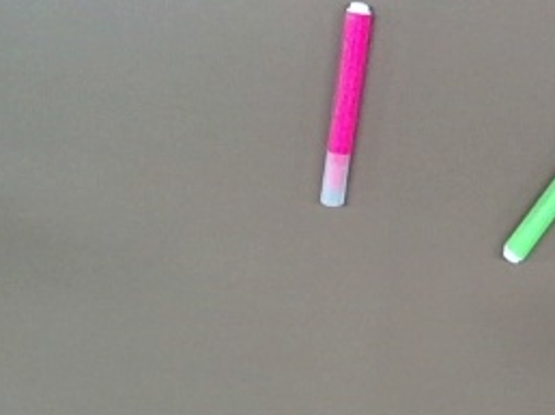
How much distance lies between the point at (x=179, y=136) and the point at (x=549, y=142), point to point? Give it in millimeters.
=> Roughly 246 mm.
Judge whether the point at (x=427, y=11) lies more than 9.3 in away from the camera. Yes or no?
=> yes
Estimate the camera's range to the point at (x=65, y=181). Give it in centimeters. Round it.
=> Approximately 60 cm.
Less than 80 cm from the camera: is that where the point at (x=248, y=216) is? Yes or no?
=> yes
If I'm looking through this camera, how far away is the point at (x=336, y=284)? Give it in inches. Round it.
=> 23 in.
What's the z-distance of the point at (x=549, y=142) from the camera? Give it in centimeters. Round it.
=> Approximately 52 cm.
